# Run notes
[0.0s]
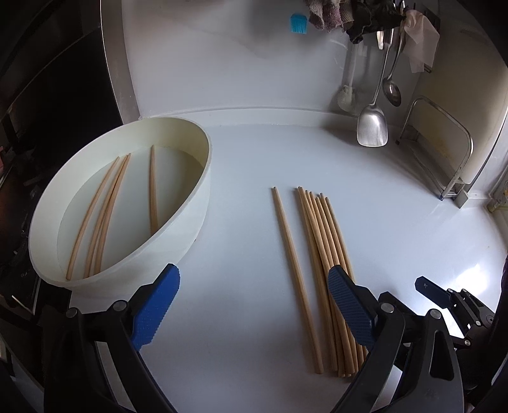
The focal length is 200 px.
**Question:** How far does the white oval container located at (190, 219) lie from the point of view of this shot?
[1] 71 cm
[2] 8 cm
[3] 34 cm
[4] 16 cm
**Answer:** [4]

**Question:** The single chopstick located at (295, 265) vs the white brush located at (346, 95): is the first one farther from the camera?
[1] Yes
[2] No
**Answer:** [2]

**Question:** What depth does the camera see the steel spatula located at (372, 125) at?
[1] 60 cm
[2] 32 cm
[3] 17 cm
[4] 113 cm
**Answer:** [2]

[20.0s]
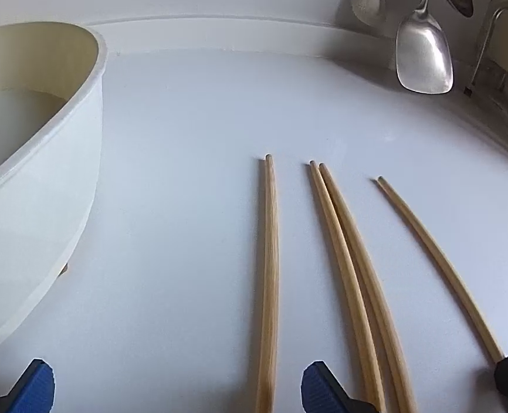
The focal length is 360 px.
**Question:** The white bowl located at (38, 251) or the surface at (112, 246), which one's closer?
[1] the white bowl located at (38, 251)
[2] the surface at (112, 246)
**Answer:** [1]

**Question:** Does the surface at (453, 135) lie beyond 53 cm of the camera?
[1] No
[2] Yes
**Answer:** [1]

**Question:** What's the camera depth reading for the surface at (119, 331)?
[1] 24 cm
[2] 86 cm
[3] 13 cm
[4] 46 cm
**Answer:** [3]

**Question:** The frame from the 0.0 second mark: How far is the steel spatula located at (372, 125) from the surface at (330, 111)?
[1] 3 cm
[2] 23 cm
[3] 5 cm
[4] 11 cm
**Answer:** [4]

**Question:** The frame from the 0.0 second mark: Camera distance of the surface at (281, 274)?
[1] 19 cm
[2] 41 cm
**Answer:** [1]

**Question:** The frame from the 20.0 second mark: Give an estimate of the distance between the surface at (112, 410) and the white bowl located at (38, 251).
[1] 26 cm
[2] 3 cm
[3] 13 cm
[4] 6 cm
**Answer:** [4]

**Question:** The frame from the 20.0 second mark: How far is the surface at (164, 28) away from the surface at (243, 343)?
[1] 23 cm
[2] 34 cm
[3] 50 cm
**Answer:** [2]

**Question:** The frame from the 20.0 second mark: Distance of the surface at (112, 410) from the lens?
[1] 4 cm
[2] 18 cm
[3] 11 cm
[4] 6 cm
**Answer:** [3]

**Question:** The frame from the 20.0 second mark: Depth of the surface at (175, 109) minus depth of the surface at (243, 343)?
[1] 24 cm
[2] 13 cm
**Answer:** [2]

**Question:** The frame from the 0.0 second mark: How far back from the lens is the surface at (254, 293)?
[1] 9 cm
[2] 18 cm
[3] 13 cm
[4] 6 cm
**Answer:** [2]

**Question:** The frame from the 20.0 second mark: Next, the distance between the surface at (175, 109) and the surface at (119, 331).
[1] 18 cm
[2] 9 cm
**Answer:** [1]

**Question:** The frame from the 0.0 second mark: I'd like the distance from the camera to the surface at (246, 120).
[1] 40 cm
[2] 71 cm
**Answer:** [1]

